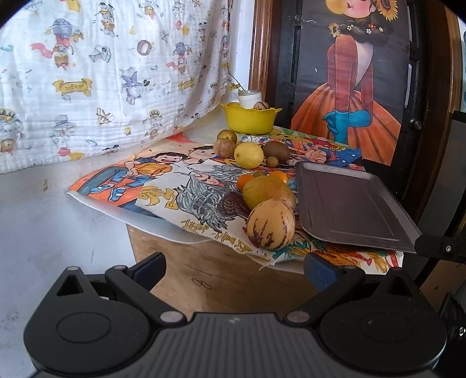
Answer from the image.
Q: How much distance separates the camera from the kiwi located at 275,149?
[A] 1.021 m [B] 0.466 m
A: [B] 0.466 m
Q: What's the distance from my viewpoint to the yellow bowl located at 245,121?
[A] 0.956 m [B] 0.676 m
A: [B] 0.676 m
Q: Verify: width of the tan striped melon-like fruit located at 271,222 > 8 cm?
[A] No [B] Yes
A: [A] No
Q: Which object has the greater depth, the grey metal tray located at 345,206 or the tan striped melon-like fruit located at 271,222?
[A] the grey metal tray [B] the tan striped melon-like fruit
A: [A] the grey metal tray
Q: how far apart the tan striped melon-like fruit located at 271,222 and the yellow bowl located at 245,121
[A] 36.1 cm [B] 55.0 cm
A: [B] 55.0 cm
